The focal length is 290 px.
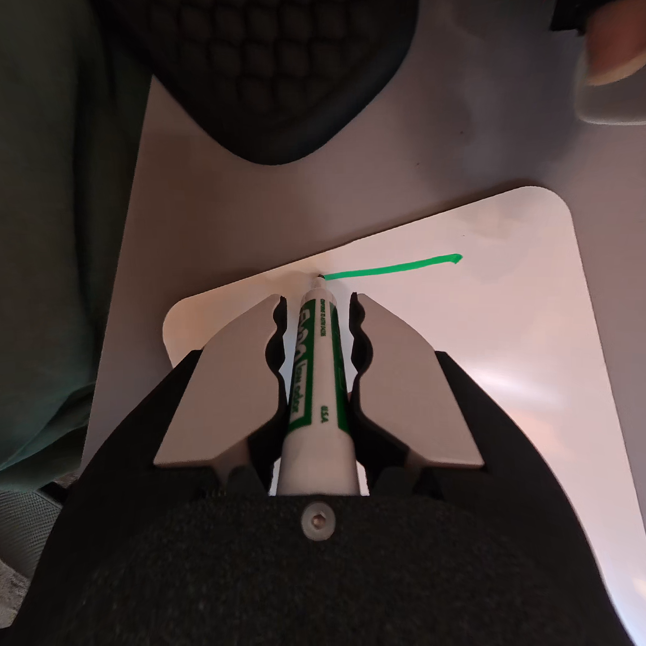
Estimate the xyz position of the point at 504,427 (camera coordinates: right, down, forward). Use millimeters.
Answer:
(44, 25, 71)

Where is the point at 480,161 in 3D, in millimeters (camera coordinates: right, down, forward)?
(81, -83, 150)

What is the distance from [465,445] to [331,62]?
16.7cm

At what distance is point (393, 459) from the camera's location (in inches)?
2.66

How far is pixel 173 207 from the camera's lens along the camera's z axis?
16.4 cm

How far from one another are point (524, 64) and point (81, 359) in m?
0.294

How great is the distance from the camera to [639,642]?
174 millimetres

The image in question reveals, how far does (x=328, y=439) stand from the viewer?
0.067m

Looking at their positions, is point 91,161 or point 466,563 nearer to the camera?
point 466,563

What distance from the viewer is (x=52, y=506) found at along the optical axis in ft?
0.922

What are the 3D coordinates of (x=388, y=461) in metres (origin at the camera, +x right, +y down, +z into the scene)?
(0.015, 0.032, 0.069)

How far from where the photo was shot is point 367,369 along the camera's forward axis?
0.087m

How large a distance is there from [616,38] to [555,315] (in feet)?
0.383

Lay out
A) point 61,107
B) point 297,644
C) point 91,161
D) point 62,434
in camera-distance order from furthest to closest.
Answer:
point 62,434 → point 91,161 → point 61,107 → point 297,644

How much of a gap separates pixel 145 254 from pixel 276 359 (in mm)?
120

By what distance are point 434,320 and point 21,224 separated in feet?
0.693

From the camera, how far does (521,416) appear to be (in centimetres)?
16.3

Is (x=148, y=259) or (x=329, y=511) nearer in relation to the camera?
(x=329, y=511)

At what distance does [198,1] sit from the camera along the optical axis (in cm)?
13.4

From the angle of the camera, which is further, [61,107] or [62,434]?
[62,434]

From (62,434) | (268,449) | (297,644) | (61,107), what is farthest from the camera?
(62,434)

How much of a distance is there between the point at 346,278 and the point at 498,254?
8.1 cm

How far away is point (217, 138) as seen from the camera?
151mm
